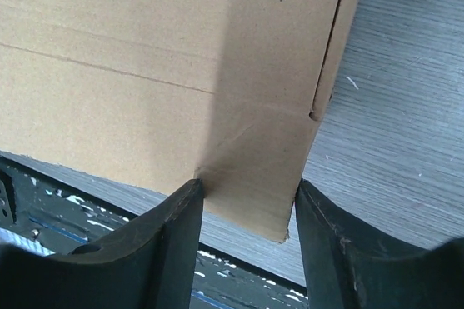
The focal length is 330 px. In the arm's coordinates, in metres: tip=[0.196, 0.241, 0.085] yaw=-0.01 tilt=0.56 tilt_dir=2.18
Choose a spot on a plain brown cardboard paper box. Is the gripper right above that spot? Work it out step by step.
Plain brown cardboard paper box: at (157, 64)
Where the gripper would land: (246, 184)
Offset right in the image ≈ -0.034 m
Offset up in the image ≈ 0.054 m
Image right, in the arm's axes = (cos(yaw), sin(yaw)) = (cos(-0.01), sin(-0.01)) = (1.000, -0.010)
Image up, in the arm's axes = (-sin(yaw), cos(yaw)) = (0.010, 1.000)
Move = offset right * image right + offset up * image up = -0.034 * (1.000, -0.010) + 0.054 * (0.010, 1.000) = (-0.033, 0.054) m
Goal = tip + move = (0.196, 0.241) + (-0.033, 0.054) = (0.163, 0.295) m
Length of the move = sqrt((-0.033)^2 + 0.054^2) = 0.063 m
Lined up (within 0.02 m)? 0.063 >= 0.02, so no
